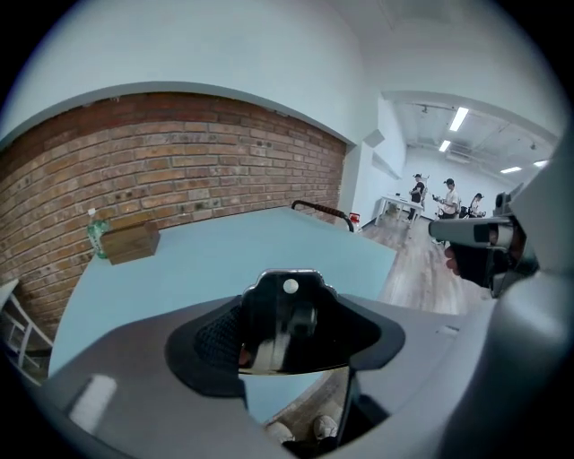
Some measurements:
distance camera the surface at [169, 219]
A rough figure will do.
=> About 56 centimetres
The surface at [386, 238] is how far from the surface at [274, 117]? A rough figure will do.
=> About 273 centimetres
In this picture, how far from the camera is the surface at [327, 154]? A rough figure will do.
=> About 117 centimetres
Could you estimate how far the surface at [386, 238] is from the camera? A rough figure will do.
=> About 229 centimetres
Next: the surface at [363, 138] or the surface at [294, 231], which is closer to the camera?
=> The surface at [294, 231]
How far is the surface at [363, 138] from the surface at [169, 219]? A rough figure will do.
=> About 178 centimetres
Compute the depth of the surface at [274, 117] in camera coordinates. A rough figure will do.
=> About 72 centimetres
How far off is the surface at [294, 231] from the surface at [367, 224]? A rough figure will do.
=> About 297 centimetres
